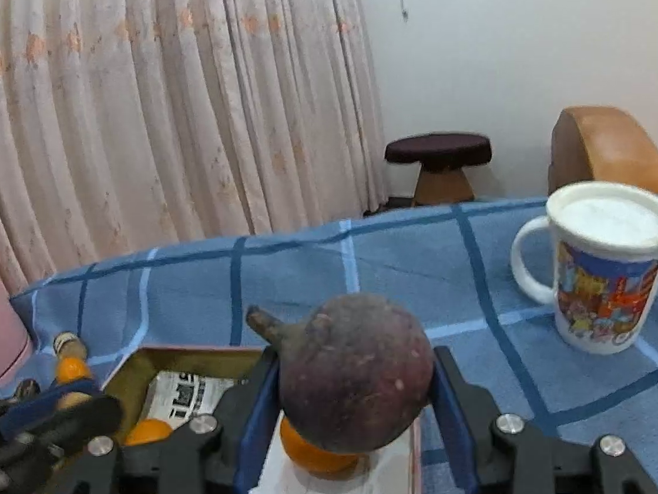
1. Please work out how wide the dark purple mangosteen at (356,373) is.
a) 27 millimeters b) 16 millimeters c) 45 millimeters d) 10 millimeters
c
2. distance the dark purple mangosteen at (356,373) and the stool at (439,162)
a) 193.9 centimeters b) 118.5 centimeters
a
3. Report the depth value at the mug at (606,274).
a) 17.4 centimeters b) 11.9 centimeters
a
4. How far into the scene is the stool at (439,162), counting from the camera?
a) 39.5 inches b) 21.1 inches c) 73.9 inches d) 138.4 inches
c
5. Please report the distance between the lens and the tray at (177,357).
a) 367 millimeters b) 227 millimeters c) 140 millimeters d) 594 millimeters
b
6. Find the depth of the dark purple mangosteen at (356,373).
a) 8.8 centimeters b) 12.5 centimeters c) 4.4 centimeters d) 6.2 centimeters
a
